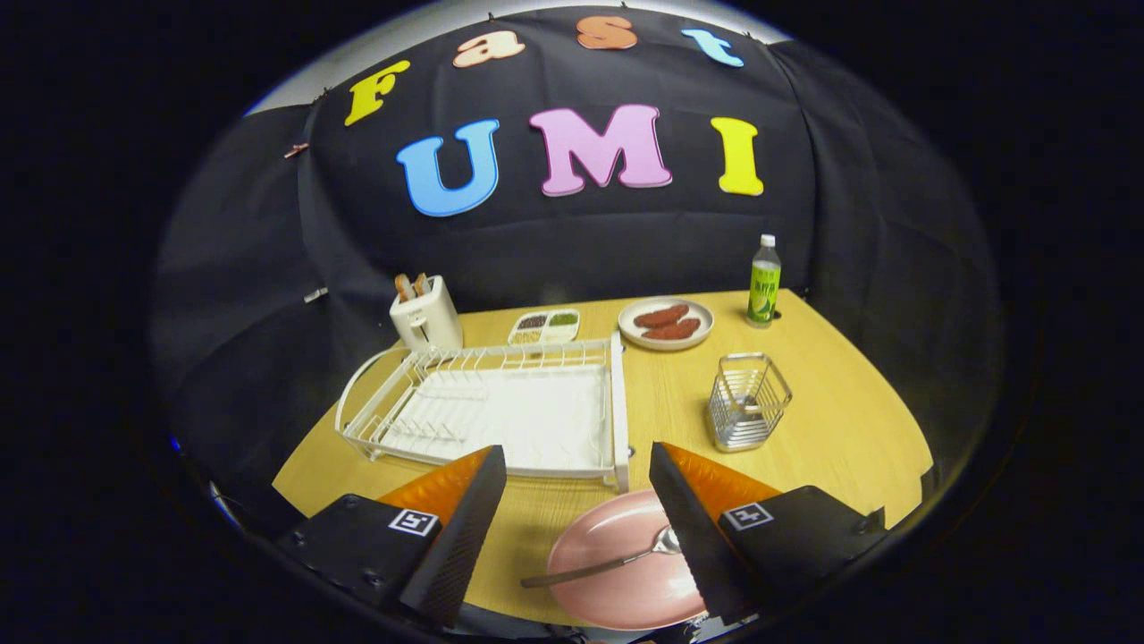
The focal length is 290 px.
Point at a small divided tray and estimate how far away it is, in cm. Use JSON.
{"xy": [544, 326], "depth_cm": 65.7}
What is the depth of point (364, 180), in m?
0.59
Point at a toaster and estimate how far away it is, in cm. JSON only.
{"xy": [426, 315], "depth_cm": 52.9}
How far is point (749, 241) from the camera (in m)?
0.73
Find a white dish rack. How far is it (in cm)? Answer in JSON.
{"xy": [500, 407], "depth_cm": 44.2}
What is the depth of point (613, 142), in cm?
58.1
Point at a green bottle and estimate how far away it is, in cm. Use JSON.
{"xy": [763, 282], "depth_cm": 49.0}
